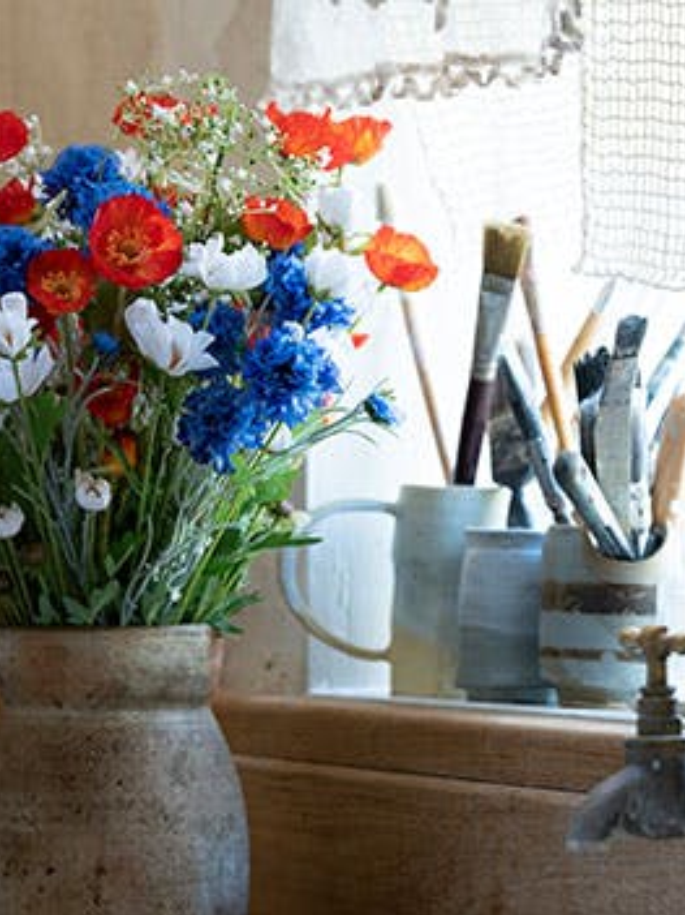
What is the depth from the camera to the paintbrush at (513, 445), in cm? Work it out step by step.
Edges: (497, 367), (525, 527)
Actual size parallel to the image plane: about 11.1 cm
Apparent size = sqrt((525 - 497)^2 + (527 - 367)^2) = 162 px
Focal length: about 3920 px
Depth = focal length * actual size / apparent size = 3920 * 11.1 / 162 = 268.6 cm
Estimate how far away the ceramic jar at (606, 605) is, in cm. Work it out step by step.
Edges: (577, 527), (577, 706)
Actual size parallel to the image plane: about 11.4 cm
Apparent size = 706 - 527 = 179 px
Depth = focal length * actual size / apparent size = 3920 * 11.4 / 179 = 249.7 cm
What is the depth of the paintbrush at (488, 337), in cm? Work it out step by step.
Edges: (506, 222), (475, 484)
Actual size parallel to the image plane: about 17.4 cm
Apparent size = sqrt((506 - 475)^2 + (484 - 222)^2) = 264 px
Depth = focal length * actual size / apparent size = 3920 * 17.4 / 264 = 258.4 cm
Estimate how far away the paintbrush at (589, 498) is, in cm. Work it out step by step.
Edges: (558, 453), (623, 560)
Actual size parallel to the image plane: about 7.9 cm
Apparent size = sqrt((623 - 558)^2 + (560 - 453)^2) = 125 px
Depth = focal length * actual size / apparent size = 3920 * 7.9 / 125 = 247.7 cm
